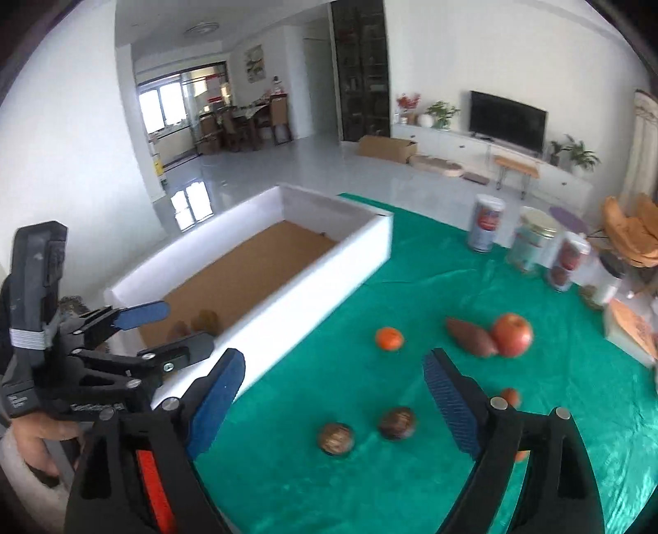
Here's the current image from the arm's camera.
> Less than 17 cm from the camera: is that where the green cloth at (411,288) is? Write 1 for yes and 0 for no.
0
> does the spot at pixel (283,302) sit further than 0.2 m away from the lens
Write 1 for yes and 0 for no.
1
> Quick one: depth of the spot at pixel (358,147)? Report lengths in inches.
Depth: 102.9 in.
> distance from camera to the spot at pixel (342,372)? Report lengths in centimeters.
About 31.0 cm from the camera.
